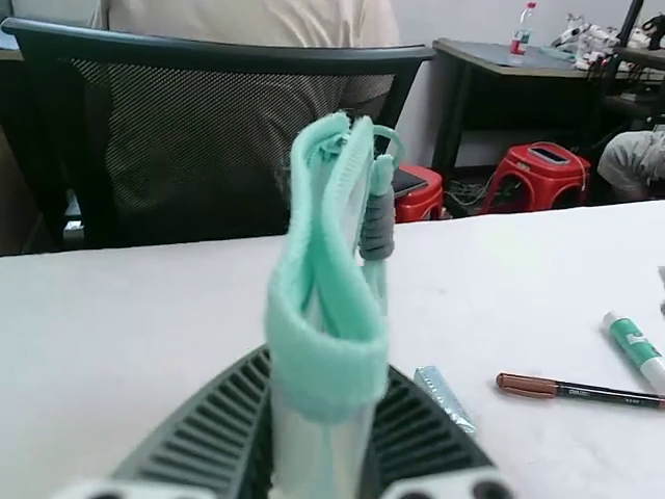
Question: Between the spot at pixel (394, 410) and the spot at pixel (153, 379), what's closest to the camera?
A: the spot at pixel (394, 410) B: the spot at pixel (153, 379)
Answer: A

Question: Quick one: depth of the spot at pixel (594, 427)?
A: 0.943 meters B: 0.534 meters C: 0.302 meters
Answer: C

Question: Of the two, the spot at pixel (446, 445) and the spot at pixel (473, 341), which one is farther back?
A: the spot at pixel (473, 341) B: the spot at pixel (446, 445)
Answer: A

Question: what depth is the spot at pixel (213, 365) at
A: 0.684 meters B: 0.331 meters C: 0.160 meters D: 0.078 meters
Answer: B

Question: Range to the spot at pixel (90, 390)?
A: 0.645 meters B: 0.151 meters C: 0.312 meters
Answer: C

